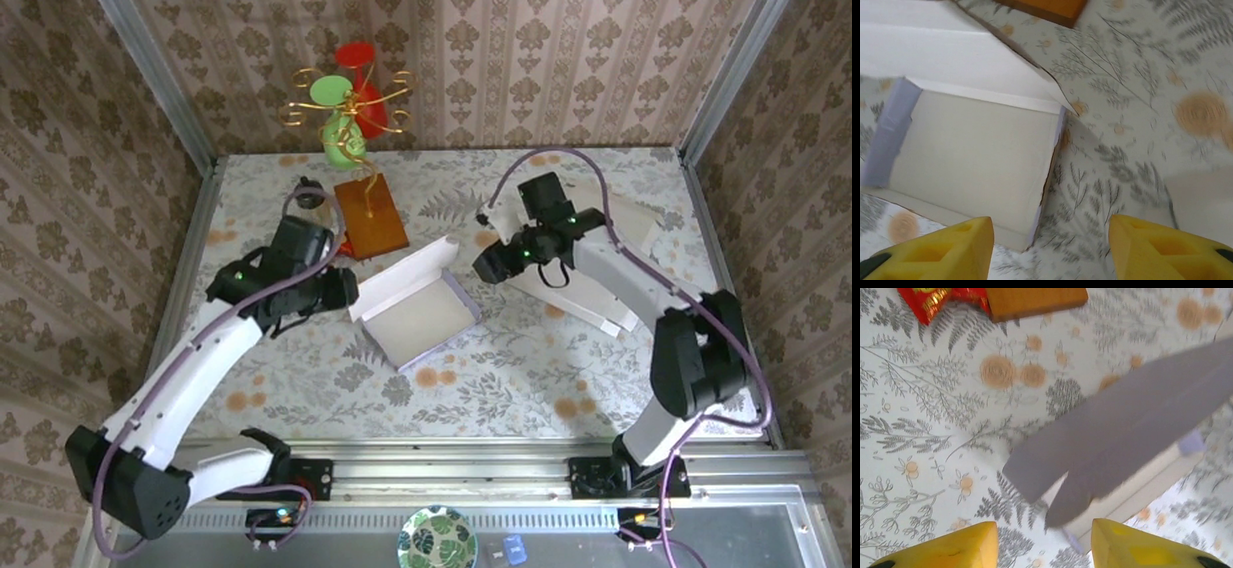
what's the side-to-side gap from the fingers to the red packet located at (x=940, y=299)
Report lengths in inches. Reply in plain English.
For the red packet located at (x=940, y=299): 4.0 inches to the left.

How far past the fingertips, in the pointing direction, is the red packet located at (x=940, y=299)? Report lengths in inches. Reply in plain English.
8.2 inches along the approach axis.

